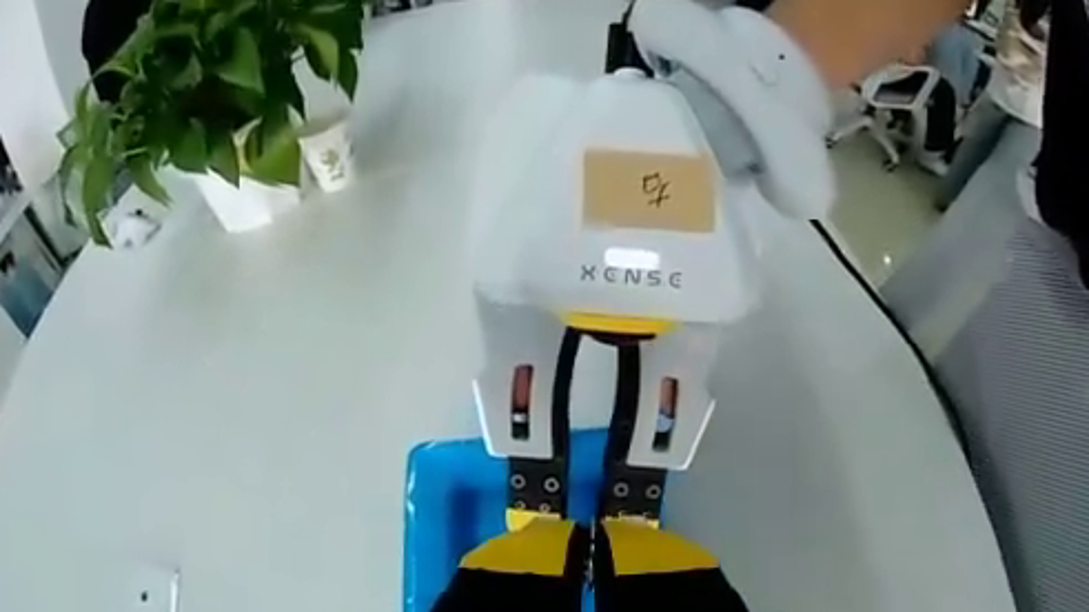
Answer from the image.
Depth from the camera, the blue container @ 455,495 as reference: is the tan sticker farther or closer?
closer
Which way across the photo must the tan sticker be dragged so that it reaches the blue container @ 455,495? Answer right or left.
left
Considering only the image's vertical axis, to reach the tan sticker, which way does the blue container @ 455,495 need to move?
up
